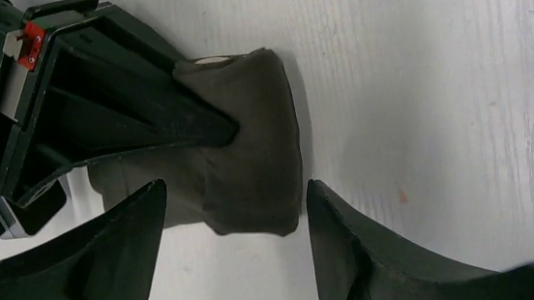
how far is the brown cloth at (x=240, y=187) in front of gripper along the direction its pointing 0.6 in
